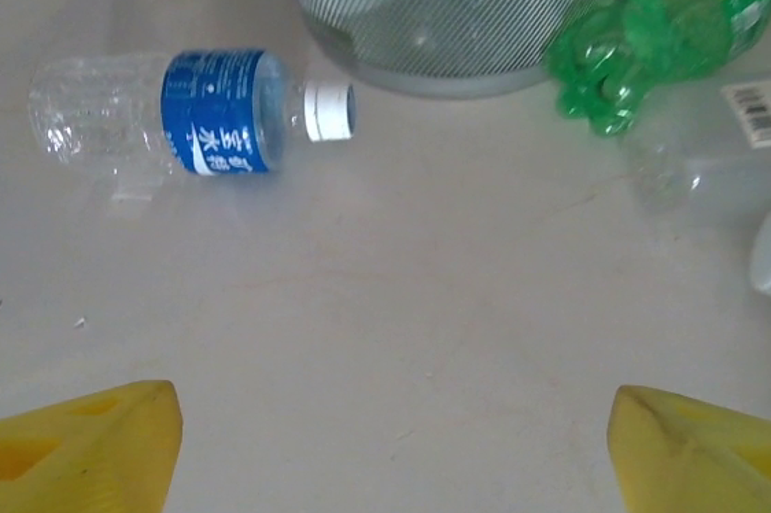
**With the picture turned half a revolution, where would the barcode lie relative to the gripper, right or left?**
left

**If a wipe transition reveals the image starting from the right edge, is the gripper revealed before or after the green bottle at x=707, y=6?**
after

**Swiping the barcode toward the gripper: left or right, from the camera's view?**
left

